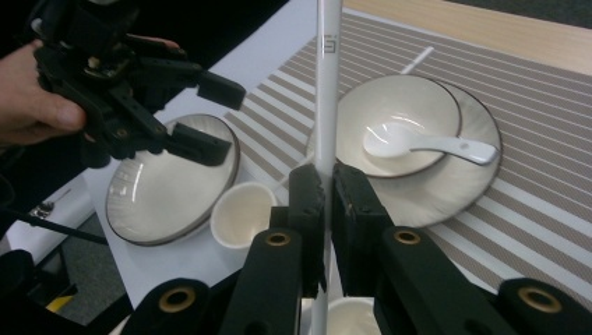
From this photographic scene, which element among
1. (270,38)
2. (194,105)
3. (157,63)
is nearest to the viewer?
(157,63)

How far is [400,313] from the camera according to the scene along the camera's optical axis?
65mm

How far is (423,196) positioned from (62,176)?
153.2 cm

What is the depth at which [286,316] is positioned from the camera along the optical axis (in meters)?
0.049

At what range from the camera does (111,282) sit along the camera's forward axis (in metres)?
1.180

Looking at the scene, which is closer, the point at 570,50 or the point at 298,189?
the point at 298,189

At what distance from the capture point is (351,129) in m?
0.309

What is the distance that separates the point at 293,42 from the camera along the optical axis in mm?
498

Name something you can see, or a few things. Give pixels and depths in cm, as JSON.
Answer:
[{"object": "white chopstick", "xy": [328, 84], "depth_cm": 9.2}]

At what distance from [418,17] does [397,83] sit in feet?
0.820

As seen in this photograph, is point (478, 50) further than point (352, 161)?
Yes

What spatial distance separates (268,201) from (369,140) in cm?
12.0

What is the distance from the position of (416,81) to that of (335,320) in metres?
0.216

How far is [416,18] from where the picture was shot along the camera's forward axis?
18.44 inches

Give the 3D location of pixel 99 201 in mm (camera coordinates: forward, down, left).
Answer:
(435, 49, 283)

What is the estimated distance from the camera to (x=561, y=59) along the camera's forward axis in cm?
35.3

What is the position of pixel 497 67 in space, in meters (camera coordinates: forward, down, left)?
(0.346, -0.115, -0.232)

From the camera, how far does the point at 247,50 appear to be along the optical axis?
530 millimetres
